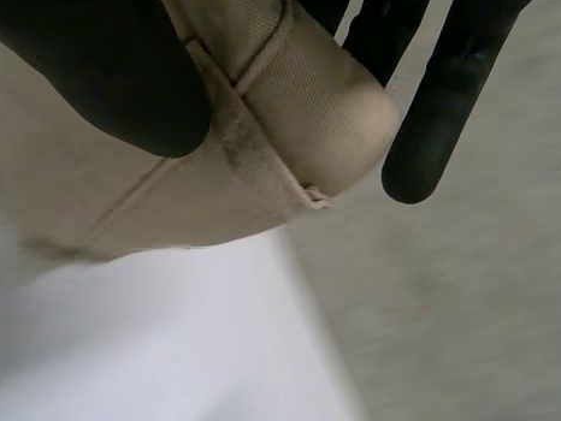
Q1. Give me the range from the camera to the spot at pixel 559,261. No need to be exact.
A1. approximately 573 mm

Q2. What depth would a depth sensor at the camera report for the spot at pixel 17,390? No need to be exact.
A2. approximately 272 mm

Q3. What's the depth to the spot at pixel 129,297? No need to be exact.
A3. approximately 379 mm

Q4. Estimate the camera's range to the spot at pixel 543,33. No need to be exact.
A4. approximately 552 mm

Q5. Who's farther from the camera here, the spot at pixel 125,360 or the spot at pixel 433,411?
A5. the spot at pixel 433,411

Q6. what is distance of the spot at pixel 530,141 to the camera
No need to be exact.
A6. approximately 570 mm

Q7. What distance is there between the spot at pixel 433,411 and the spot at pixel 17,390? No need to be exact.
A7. approximately 542 mm

